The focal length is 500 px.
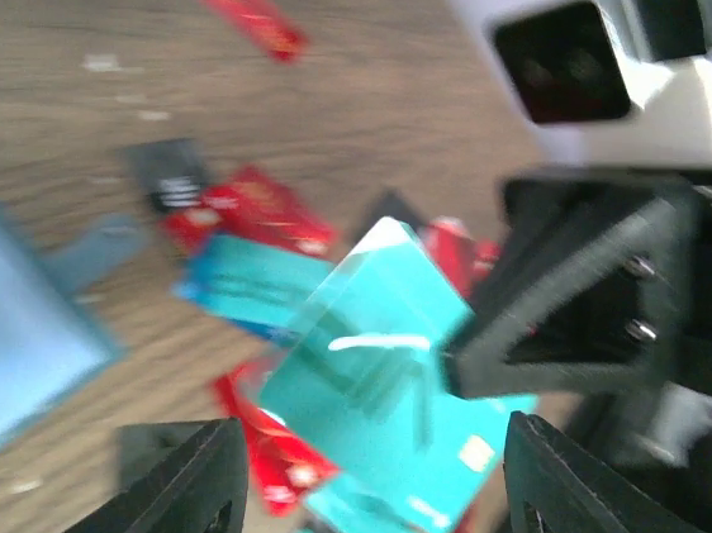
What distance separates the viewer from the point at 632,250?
0.139 m

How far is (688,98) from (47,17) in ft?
1.174

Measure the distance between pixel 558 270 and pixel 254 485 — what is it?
0.723ft

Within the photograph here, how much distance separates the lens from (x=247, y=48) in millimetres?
409

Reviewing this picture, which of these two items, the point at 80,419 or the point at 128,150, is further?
the point at 128,150

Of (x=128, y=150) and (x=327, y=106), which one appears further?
(x=327, y=106)

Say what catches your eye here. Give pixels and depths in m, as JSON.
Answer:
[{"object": "teal card", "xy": [369, 389], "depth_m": 0.122}]

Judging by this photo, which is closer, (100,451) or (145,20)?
(100,451)

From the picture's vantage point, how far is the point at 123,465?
9.79 inches

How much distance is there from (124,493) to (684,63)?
0.561 ft

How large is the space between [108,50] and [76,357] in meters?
0.210

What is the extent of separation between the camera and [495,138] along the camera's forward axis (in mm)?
599

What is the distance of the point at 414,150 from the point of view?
1.612 feet

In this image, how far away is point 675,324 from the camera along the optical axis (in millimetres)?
153

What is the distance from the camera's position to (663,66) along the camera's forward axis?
140mm

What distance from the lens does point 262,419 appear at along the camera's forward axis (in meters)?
0.297

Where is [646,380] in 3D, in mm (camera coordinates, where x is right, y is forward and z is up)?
(92, 153, -36)

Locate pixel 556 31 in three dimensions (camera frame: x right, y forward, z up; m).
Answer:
(0.059, 0.143, 0.069)
